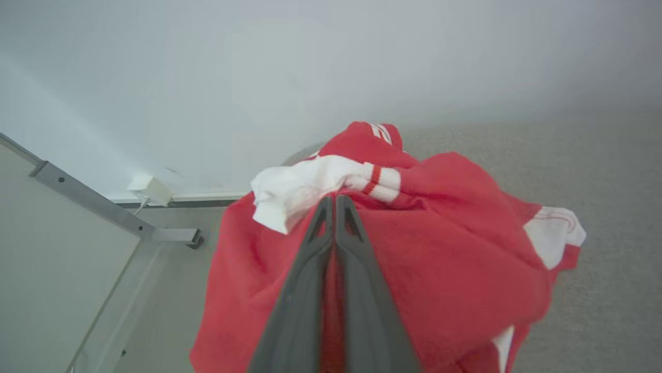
Compute the depth of the surface at (x=334, y=127) in camera coordinates. approximately 43.4cm
How far does the camera sit from the surface at (x=64, y=290)? approximately 50.7cm
What distance is the surface at (x=371, y=15) from the camera at? approximately 30.6cm
is the surface at (x=590, y=353) nearer to camera compared to the surface at (x=61, y=196) yes
Estimate the distance that separates the surface at (x=371, y=15) and the surface at (x=590, y=353). approximately 36.7cm
Find the depth of the surface at (x=105, y=352). approximately 60.2cm
